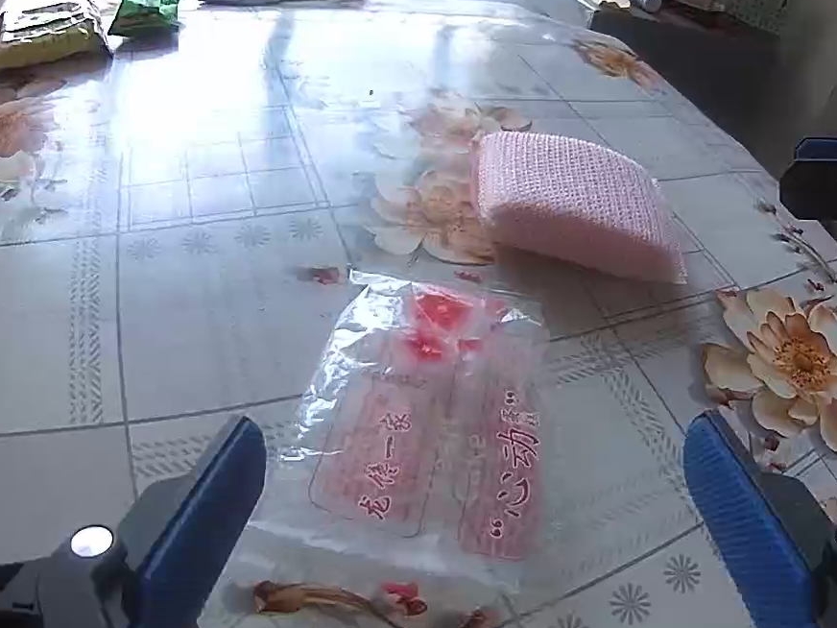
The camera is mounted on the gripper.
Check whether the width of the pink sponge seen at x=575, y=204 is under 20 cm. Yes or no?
Yes.
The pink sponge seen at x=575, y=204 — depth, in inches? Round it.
10 in.
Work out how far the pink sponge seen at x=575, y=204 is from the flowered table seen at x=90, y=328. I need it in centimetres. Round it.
21 cm.
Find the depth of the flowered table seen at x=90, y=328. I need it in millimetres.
187 mm.
